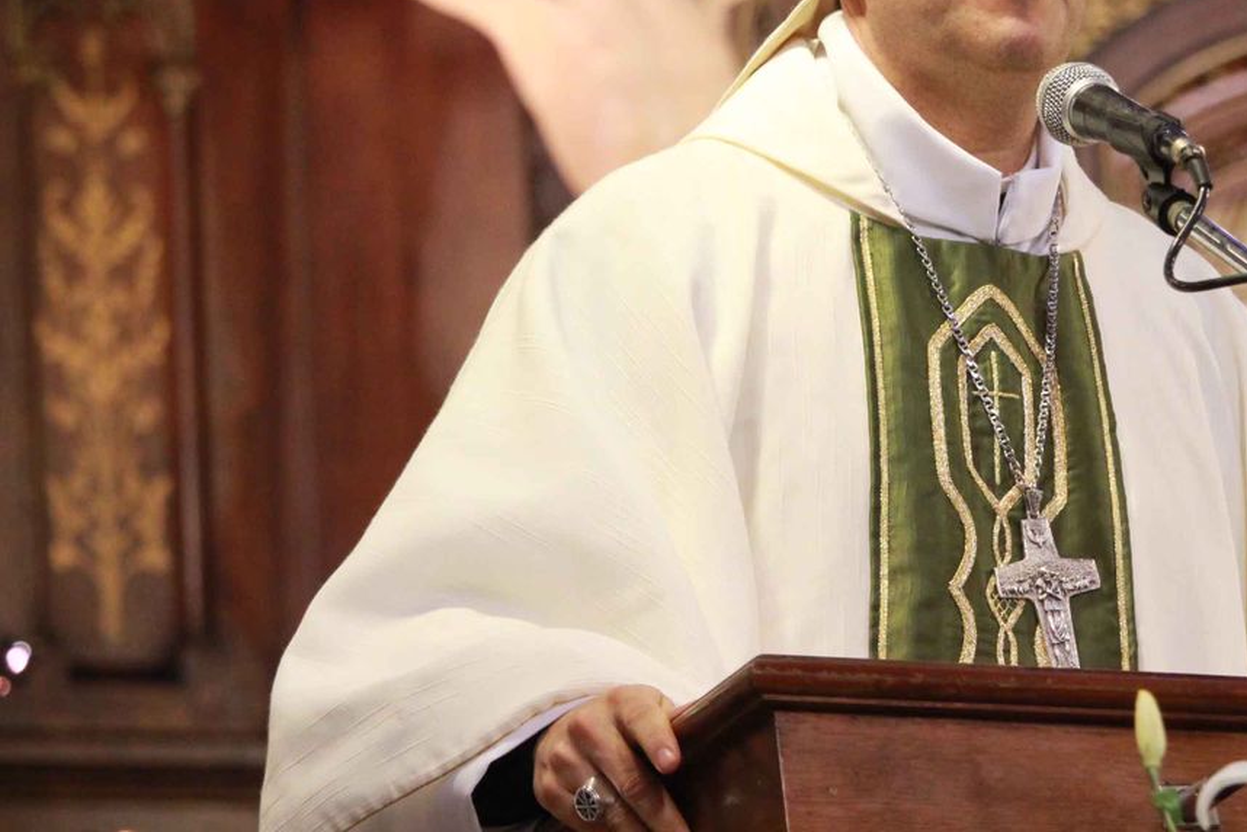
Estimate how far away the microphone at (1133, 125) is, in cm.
559.4
